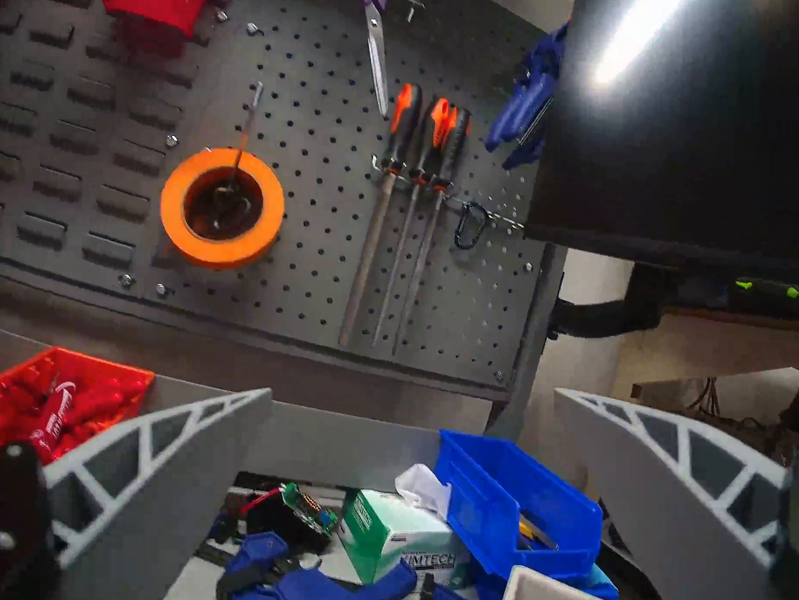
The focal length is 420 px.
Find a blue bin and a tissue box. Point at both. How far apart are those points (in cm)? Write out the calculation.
Blue bin: at (492, 484), depth ≈ 38.0 cm
Tissue box: at (381, 529), depth ≈ 41.0 cm
Offset in the image plane ≈ 12.4 cm
Depth offset = 41.0 − 38.0 = 3.0 cm
Distance = √(offset in the image plane² + depth offset²) = √(12.4² + 3.0²) = 12.8 cm
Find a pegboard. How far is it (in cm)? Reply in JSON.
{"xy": [88, 104], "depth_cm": 38.7}
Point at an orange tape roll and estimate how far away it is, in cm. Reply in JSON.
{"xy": [184, 202], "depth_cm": 38.4}
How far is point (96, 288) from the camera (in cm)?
40.3
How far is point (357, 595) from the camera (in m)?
0.342
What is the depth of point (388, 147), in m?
0.477
